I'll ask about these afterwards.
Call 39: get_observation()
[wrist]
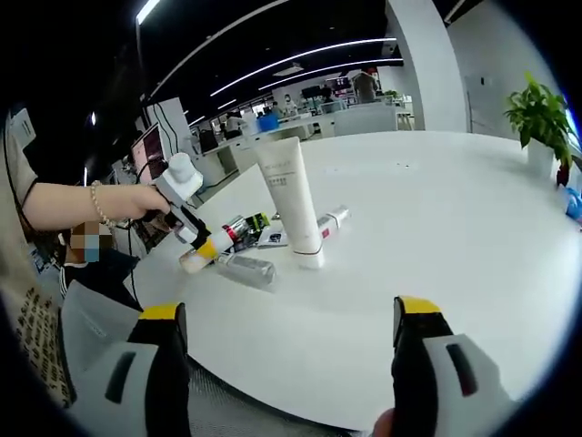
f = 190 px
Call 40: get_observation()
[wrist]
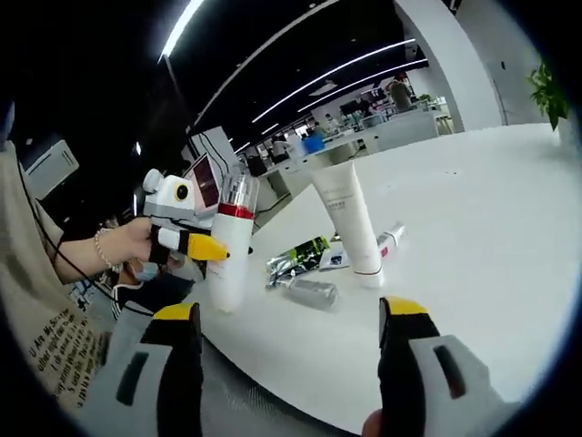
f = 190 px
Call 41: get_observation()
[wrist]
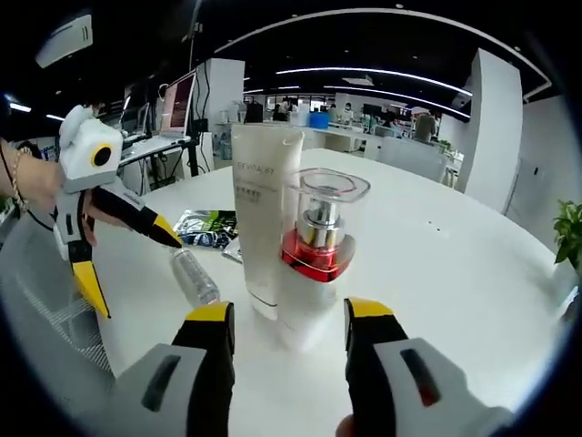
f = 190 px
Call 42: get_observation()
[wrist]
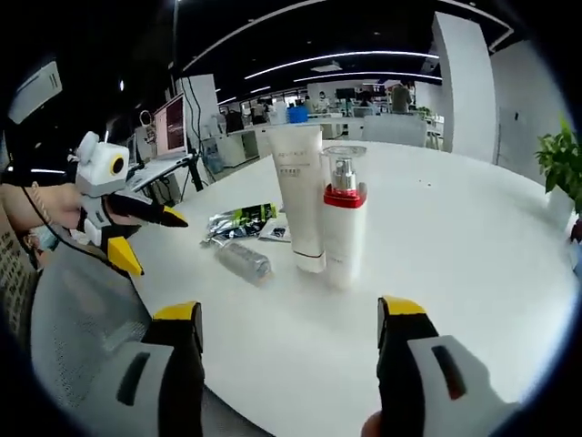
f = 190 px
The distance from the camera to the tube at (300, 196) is 20.1 centimeters.
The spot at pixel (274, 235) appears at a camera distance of 34.1 centimeters.
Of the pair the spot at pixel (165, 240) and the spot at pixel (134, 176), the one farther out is the spot at pixel (134, 176).
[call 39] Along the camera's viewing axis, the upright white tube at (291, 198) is 22.4 centimeters out.
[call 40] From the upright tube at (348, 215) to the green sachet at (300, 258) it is 23.2 centimeters.
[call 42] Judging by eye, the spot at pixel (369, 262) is 25.2 centimeters from the camera.
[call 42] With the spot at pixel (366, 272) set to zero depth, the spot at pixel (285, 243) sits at 8.4 centimeters.
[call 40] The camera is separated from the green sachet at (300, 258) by 42.7 centimeters.
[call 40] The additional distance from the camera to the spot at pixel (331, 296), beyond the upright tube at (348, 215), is 4.1 centimeters.
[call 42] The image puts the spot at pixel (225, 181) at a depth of 67.8 centimeters.
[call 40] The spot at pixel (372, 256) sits 23.2 centimeters from the camera.
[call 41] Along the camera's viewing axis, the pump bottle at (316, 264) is 9.5 centimeters out.
